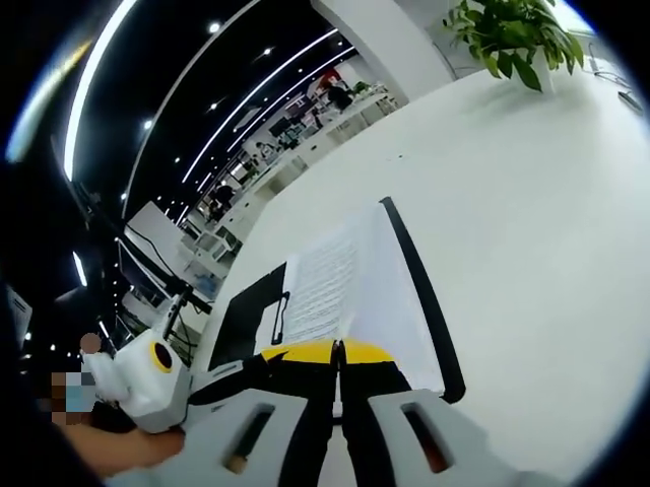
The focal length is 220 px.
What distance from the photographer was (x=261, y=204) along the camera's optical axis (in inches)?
102.77

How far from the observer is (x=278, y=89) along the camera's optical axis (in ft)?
15.886

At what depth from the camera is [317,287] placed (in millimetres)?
304

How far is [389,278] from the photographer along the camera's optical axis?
22.9 centimetres

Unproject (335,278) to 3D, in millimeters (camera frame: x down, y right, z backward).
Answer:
(42, 3, -291)

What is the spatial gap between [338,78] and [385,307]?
6.977 m

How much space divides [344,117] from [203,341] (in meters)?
2.682

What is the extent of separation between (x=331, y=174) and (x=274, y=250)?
0.332m

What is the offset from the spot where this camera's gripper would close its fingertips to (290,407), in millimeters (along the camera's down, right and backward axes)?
(-14, -17, 75)

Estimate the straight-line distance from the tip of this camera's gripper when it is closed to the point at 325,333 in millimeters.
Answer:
115

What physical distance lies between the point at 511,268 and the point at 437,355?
10.3 cm

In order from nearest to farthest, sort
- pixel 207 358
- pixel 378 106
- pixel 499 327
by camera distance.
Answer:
pixel 499 327 → pixel 207 358 → pixel 378 106

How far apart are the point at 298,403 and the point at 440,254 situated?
20.9cm

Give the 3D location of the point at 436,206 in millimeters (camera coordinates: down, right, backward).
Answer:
(-56, 140, -265)

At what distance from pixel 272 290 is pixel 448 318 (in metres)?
0.335

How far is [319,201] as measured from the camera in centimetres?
58.4

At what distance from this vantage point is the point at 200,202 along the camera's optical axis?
4902 millimetres

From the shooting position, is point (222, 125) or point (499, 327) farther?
point (222, 125)

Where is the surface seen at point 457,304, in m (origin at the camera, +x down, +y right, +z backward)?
(0.051, 0.111, -0.164)

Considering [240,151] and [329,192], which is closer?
[329,192]

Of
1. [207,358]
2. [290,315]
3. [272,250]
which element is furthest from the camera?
[272,250]

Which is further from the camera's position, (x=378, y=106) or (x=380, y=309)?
(x=378, y=106)

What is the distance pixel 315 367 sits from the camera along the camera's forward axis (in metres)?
0.078

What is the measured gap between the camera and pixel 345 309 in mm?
239

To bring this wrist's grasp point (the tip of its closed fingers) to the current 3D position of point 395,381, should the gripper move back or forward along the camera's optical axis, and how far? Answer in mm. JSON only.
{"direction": "back", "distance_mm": 58}

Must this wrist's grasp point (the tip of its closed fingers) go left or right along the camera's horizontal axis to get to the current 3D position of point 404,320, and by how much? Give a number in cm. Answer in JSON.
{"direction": "right", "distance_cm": 6.0}

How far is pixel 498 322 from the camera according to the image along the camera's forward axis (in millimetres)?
127
